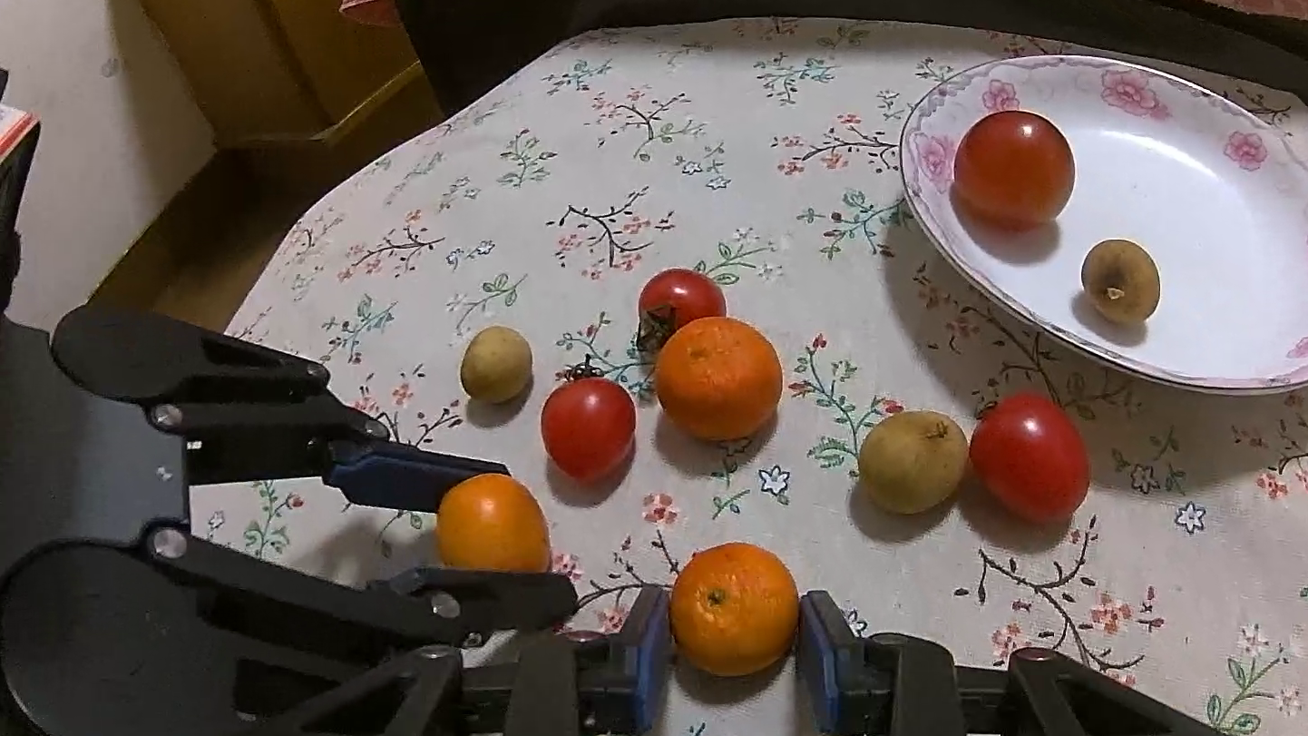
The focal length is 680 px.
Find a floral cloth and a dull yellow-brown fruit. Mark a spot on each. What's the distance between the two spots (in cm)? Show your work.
Floral cloth: pixel (1251, 562), depth ≈ 14.6 cm
Dull yellow-brown fruit: pixel (913, 455), depth ≈ 16.3 cm
Gap in the image plane ≈ 10.5 cm
Depth gap = 16.3 − 14.6 = 1.7 cm
Straight-line distance = √(gap in the image plane² + depth gap²) = √(10.5² + 1.7²) = 10.6 cm
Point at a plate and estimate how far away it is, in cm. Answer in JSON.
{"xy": [1261, 254], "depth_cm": 18.5}
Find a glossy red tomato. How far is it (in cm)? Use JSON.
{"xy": [1014, 172], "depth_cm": 19.1}
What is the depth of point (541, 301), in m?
0.246
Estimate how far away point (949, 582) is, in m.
0.166
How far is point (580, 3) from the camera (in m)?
0.371
